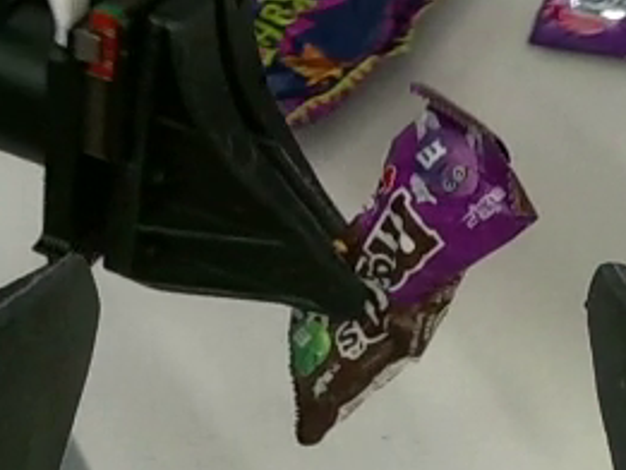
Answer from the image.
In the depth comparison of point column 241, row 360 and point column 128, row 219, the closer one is point column 128, row 219.
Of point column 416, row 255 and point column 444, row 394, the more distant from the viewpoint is point column 444, row 394.
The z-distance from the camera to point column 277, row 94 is 21.4 inches.
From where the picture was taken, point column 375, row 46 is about 21.5 inches away.
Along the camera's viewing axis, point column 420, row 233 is 11.2 inches out.
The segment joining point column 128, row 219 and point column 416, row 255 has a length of 3.6 inches.
